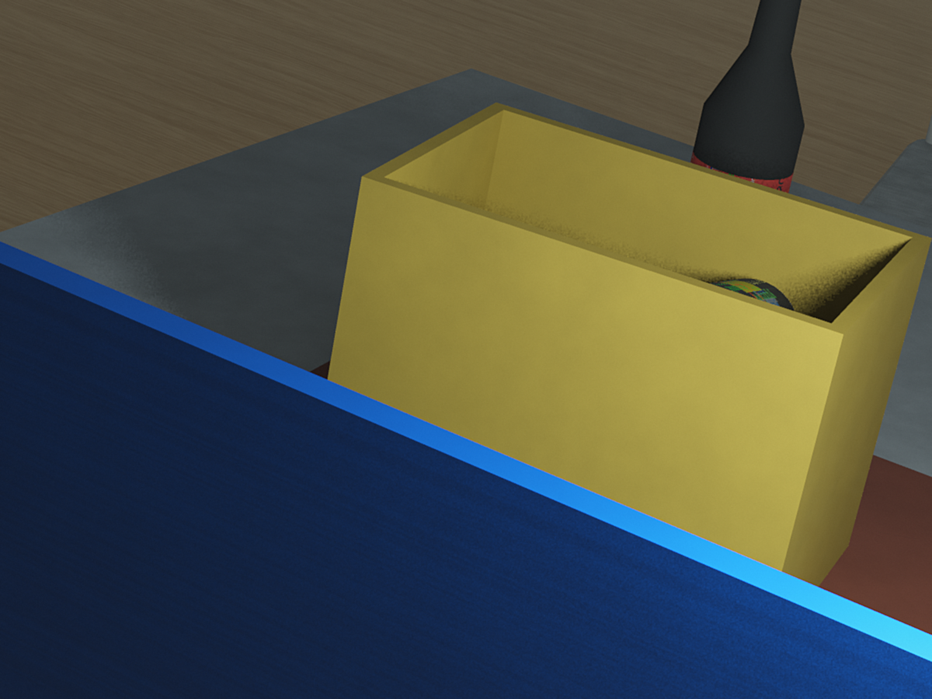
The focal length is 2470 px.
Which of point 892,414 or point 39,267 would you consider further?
point 892,414

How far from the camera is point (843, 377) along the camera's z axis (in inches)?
55.16

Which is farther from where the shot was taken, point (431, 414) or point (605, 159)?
point (605, 159)

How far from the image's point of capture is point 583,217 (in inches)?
63.56

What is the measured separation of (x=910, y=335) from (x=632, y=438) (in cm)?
61.2

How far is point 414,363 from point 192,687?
13.71 inches

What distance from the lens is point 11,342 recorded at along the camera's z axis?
1.181 metres

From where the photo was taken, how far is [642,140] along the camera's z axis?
2.314 m

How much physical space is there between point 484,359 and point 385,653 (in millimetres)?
369

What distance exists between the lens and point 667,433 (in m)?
1.423

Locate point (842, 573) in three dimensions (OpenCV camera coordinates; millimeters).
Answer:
(241, 144, 1582)

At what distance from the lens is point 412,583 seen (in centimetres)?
109.7

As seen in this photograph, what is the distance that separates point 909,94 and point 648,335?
3713 mm

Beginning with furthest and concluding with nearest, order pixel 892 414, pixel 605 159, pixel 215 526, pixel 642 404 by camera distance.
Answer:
pixel 892 414, pixel 605 159, pixel 642 404, pixel 215 526

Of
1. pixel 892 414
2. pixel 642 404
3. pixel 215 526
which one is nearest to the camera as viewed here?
pixel 215 526

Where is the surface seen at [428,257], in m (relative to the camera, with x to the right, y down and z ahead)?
(-0.022, -0.054, 1.452)

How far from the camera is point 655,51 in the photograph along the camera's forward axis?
4.957 meters

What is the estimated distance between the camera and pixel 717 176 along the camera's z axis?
1.567 meters

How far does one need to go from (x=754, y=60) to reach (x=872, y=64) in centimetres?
345.5

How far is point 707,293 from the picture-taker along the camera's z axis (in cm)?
138.5

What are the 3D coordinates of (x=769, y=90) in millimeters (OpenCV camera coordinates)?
(219, -187, 1782)

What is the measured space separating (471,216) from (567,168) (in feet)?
0.630
